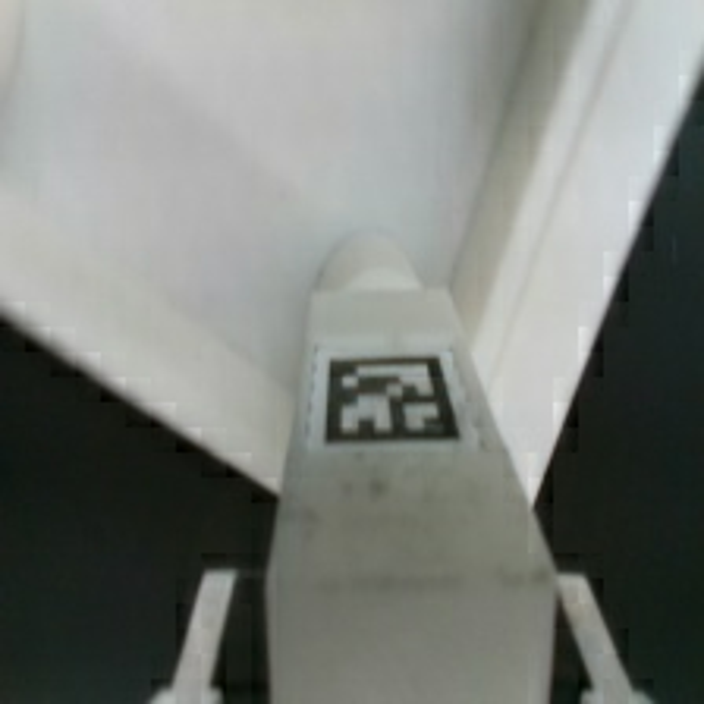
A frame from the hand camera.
I want to know how far the spot at pixel (325, 33) is from the camera.
a. 129 mm
b. 274 mm
a
Camera distance of the spot at pixel (14, 498)?
a. 148 mm
b. 93 mm
a
Length of the straight line joining the spot at pixel (473, 117) and the spot at pixel (14, 498)?
a. 147 mm
b. 697 mm
c. 320 mm
a
Quick sanity check: the spot at pixel (278, 202) more than 80 mm out from the camera?
a. Yes
b. No
a
What's the spatial distance between the spot at pixel (325, 33) and the spot at pixel (29, 504)?
a. 222 mm
b. 32 mm
c. 61 mm
d. 116 mm
d
Can you tell how far the spot at pixel (183, 111) is from the camera?
a. 130 mm
b. 224 mm
a
Next, the distance between the spot at pixel (64, 369) and the spot at pixel (183, 111).
a. 55 mm
b. 91 mm
c. 151 mm
d. 249 mm
a
If I'm looking through this camera, how far away is the spot at pixel (473, 117)?
a. 256 mm
b. 72 mm
c. 38 mm
d. 135 mm
d
